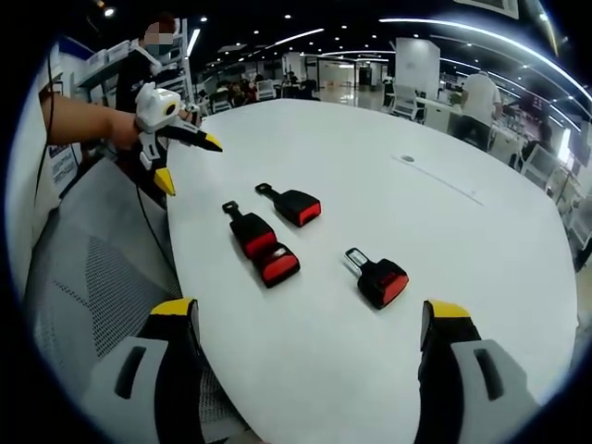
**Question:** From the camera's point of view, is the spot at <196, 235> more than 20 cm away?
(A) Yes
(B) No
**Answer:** (A)

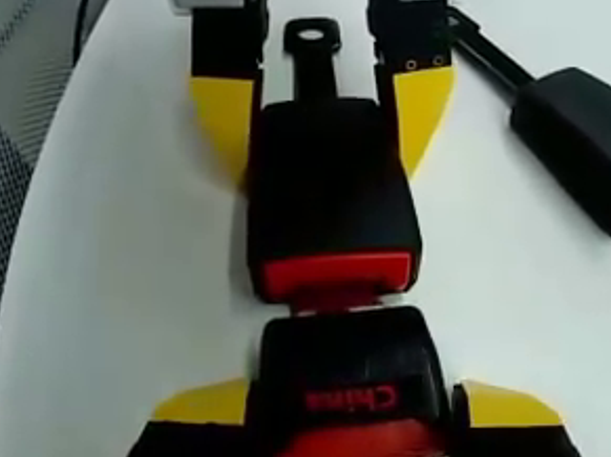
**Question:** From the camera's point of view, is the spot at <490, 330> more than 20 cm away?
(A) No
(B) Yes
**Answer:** (A)

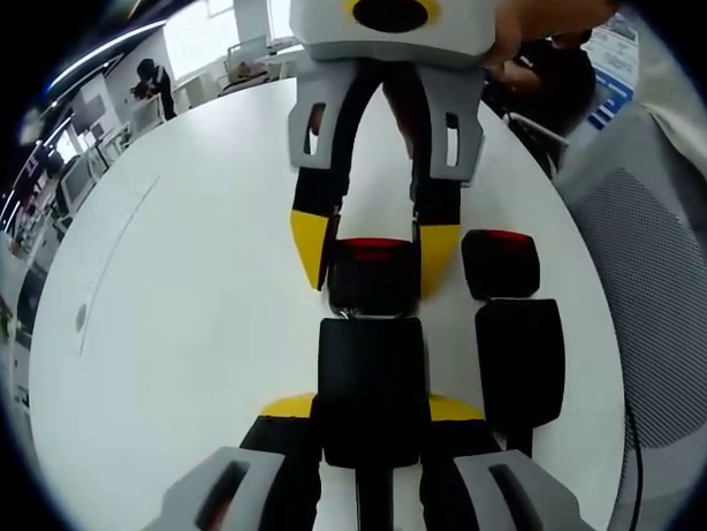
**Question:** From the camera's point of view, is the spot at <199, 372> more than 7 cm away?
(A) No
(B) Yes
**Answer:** (B)

